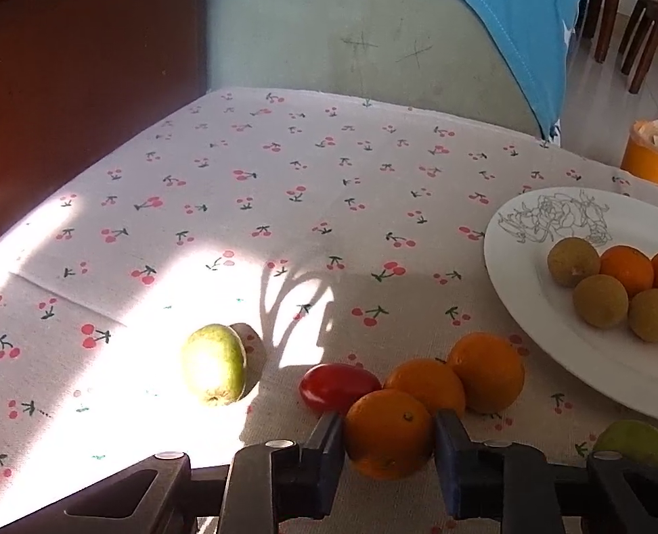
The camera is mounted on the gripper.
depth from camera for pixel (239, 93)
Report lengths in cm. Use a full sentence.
Pixel (239, 93) appears at a camera distance of 45.1 centimeters.
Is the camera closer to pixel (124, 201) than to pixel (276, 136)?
Yes.
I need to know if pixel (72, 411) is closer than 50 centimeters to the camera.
Yes.
